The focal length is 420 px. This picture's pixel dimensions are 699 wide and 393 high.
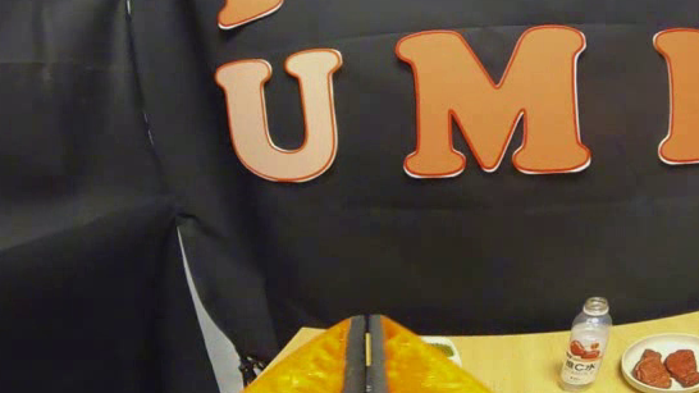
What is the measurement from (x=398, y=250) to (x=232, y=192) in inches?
17.60

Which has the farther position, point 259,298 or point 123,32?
point 259,298

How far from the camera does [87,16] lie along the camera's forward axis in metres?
0.771

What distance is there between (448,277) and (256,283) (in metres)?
0.548

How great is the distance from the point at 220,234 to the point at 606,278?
918 millimetres

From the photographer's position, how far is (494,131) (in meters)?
0.691

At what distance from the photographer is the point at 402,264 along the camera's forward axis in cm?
83.0

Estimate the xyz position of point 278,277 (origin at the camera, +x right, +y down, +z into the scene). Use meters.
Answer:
(-0.177, 0.232, 0.997)

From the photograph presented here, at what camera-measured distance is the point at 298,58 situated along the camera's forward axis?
2.569 ft

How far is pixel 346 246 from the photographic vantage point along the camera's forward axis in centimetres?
86.3

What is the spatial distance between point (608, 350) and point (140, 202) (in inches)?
42.53

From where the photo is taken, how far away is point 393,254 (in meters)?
0.830

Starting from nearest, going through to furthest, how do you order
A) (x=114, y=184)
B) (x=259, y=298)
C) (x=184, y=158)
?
(x=114, y=184), (x=184, y=158), (x=259, y=298)

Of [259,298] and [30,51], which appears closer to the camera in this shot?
[30,51]

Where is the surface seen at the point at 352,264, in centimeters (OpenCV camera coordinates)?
(0.6, 16.7, 87.2)

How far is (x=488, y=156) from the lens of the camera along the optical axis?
70.7 centimetres

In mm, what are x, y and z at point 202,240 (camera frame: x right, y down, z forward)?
(-393, 140, 1047)

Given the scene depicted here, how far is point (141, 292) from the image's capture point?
0.896 metres

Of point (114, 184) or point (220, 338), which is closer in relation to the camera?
point (114, 184)

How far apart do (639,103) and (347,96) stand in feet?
1.845

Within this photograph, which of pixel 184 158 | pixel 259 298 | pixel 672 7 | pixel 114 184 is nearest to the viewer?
pixel 672 7

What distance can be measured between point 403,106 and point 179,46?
61.1 cm

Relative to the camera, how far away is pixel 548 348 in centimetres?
67.2
